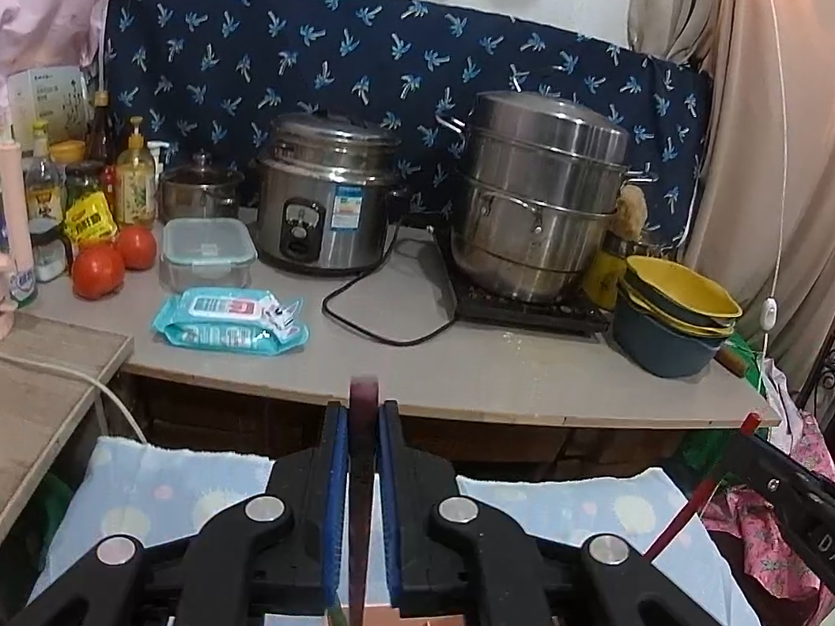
Taking the steel steamer pot @ x=543, y=210 as reference, the rice cooker appears on the left side in the photo.
Which way the wipes pack moves to reach the steel steamer pot @ x=543, y=210, left or right in the image: right.
The wipes pack is the target; the vertical direction the steel steamer pot @ x=543, y=210 needs to travel in the image is down.
For the wipes pack versus the rice cooker in the camera frame, the vertical direction is down.
